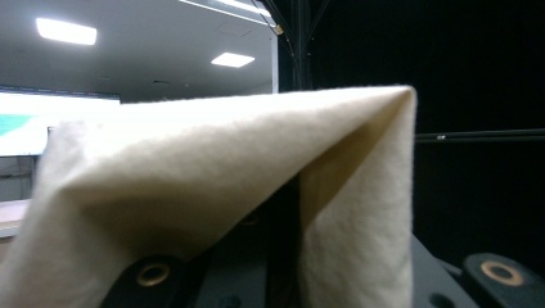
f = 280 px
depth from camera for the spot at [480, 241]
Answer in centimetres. I'd say 104.7 centimetres.
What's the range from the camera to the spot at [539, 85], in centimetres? Looks like 88.5 centimetres.
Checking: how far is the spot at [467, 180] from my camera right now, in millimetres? Looks like 1075 millimetres.
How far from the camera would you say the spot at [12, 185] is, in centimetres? Around 431.1 centimetres.
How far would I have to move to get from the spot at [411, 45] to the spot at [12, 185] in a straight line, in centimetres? They're about 568.1 centimetres apart.
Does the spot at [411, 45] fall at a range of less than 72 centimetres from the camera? no
